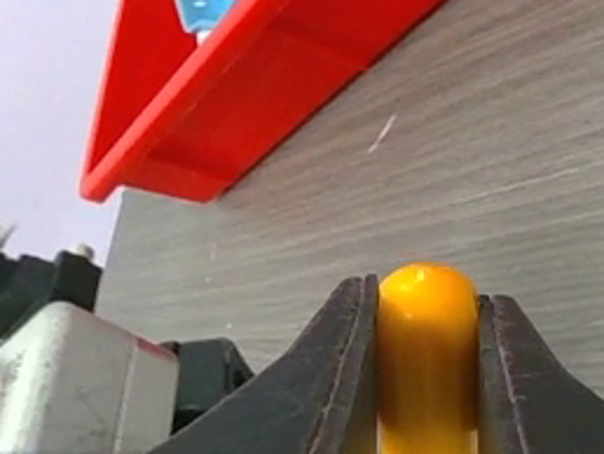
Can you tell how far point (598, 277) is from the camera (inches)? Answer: 10.6 in
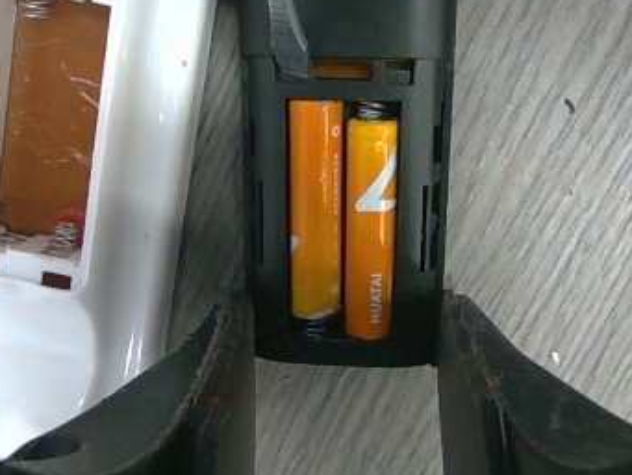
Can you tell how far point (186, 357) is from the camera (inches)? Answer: 4.2 in
